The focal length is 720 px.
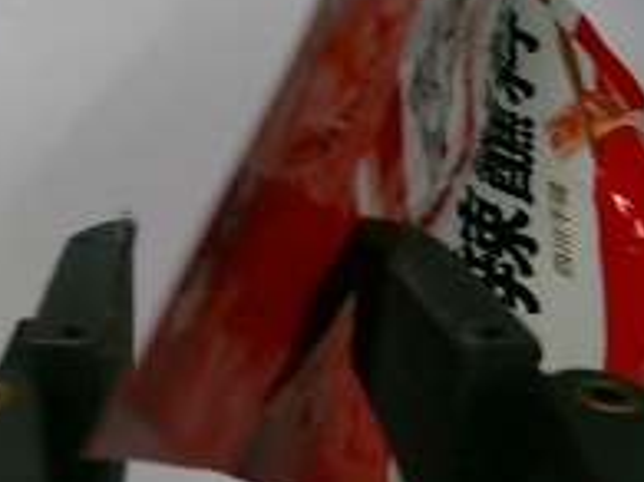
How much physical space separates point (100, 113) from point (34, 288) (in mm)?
88

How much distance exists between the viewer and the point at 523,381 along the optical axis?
0.253 feet

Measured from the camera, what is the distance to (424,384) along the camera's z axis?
8.3cm

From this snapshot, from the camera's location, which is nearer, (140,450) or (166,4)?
(140,450)

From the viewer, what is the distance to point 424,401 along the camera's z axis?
0.274 feet

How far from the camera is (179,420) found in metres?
0.08

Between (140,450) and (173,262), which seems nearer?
(140,450)

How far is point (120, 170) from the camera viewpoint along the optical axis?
10.77 inches

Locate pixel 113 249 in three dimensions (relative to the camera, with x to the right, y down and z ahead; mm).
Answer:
(-28, 1, 93)

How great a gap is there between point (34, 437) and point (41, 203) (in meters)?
0.22

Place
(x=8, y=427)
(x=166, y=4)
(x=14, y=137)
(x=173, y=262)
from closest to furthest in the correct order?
(x=8, y=427) < (x=173, y=262) < (x=14, y=137) < (x=166, y=4)

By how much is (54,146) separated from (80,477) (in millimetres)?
228

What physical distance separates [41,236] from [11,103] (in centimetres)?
7.4

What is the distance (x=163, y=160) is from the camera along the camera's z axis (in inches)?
10.94

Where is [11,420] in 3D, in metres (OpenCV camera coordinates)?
(-0.029, 0.017, 0.063)

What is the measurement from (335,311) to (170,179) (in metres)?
0.18

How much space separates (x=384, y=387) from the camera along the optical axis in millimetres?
94

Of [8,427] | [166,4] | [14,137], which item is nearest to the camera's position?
[8,427]

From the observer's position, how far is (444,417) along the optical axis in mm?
79

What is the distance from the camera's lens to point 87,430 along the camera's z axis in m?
0.07

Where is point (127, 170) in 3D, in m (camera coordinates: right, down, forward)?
(-0.077, -0.028, 0.274)

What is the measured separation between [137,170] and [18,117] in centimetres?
6.1

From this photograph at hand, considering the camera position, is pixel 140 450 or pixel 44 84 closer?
pixel 140 450
